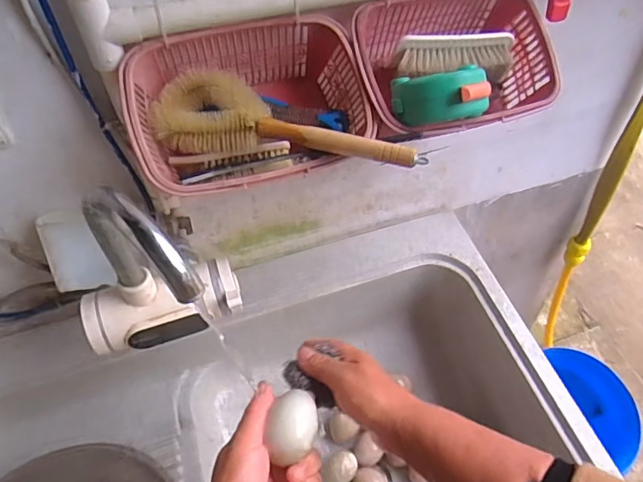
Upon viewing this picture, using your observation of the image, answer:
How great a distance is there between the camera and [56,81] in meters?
0.485

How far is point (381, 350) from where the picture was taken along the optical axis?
0.863 m

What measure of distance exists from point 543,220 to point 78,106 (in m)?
0.834

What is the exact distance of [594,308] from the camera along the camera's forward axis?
5.535ft

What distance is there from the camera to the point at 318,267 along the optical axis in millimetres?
752

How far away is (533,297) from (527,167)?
1.626 feet

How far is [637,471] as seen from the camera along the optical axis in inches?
50.99

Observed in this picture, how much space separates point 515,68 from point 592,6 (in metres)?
0.176

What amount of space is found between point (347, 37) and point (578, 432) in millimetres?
537

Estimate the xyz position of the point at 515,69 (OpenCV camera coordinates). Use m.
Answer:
(0.227, -0.200, 0.566)

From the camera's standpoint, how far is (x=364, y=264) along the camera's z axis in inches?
29.72

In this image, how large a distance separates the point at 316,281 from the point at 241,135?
32.2 centimetres

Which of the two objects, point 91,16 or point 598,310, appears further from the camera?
point 598,310

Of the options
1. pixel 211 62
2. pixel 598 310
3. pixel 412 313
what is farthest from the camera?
pixel 598 310

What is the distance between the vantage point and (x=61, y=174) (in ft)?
1.803

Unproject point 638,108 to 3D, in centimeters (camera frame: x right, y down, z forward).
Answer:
(50.4, -21.1, 75.5)

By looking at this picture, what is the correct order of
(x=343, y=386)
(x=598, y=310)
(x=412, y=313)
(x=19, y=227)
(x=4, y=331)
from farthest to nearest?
(x=598, y=310), (x=412, y=313), (x=4, y=331), (x=19, y=227), (x=343, y=386)

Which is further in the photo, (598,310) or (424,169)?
(598,310)

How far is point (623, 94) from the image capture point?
0.750 meters

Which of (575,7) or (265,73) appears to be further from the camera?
(575,7)

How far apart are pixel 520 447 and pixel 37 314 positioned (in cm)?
62.1

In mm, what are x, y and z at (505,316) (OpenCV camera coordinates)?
(265, 109, 695)

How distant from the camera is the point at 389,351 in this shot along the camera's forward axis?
2.822 ft
